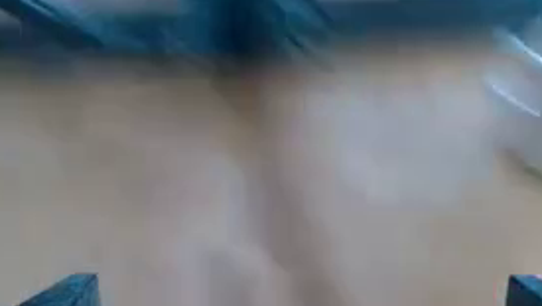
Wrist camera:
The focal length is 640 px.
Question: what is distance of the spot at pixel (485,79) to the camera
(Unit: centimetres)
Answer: Its depth is about 55.8 cm.

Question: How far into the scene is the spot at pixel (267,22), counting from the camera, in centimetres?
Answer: Maybe 54.4 cm.

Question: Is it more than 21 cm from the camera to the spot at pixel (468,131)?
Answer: yes

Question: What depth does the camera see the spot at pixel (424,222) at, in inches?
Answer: Its depth is about 18.1 in.

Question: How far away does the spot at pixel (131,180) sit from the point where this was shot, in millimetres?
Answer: I'd estimate 457 mm.

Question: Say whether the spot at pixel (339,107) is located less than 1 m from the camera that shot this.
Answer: yes

